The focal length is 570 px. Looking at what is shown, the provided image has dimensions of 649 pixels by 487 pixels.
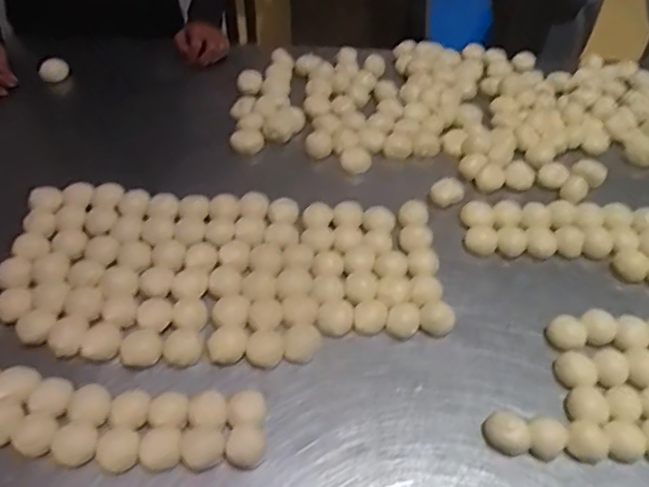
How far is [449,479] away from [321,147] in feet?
1.708

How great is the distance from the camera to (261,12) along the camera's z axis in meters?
2.614

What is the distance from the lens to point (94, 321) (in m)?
0.687

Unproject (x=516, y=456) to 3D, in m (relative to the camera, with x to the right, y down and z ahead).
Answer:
(0.206, 0.229, 0.607)

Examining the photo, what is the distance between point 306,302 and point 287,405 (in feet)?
0.430

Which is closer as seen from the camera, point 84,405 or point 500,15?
point 84,405

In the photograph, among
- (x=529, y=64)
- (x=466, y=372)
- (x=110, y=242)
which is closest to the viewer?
(x=466, y=372)

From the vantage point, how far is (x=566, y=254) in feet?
2.557

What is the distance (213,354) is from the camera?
2.209 feet

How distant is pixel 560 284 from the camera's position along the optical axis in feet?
2.490

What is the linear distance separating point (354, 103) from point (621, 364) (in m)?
0.562

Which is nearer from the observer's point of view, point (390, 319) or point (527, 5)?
point (390, 319)

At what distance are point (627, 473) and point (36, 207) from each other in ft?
2.534

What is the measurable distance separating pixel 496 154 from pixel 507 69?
0.233 metres

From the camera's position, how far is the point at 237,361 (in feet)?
2.212

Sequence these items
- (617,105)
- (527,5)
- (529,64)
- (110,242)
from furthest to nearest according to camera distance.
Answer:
(527,5), (529,64), (617,105), (110,242)

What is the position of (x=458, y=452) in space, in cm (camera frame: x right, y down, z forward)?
(14.4, 22.5, 60.9)

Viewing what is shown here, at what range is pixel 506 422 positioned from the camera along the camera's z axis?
2.015 feet

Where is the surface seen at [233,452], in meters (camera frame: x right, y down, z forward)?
(-0.095, 0.219, 0.604)

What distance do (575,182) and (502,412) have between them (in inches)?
15.29

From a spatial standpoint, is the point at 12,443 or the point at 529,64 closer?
the point at 12,443

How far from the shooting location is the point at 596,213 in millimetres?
797

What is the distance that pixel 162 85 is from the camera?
1027 mm
